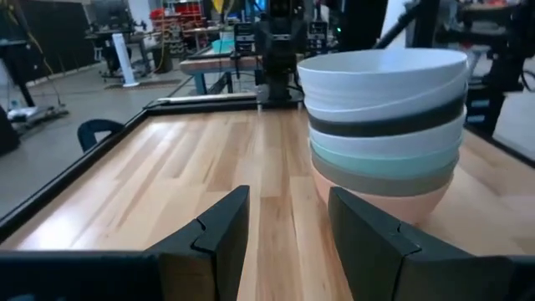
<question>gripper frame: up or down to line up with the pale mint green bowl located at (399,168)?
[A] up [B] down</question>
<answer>B</answer>
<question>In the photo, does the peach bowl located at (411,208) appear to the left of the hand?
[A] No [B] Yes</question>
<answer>A</answer>
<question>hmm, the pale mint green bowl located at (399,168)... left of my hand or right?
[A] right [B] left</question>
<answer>A</answer>
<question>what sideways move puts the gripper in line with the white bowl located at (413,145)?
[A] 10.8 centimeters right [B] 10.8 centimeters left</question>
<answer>A</answer>
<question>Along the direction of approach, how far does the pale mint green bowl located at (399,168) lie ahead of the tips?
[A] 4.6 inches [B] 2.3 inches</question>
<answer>A</answer>
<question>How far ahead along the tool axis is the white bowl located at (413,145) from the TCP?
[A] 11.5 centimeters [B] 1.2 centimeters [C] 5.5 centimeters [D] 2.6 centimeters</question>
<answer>A</answer>
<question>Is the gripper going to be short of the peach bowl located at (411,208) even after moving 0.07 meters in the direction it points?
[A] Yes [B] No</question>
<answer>A</answer>
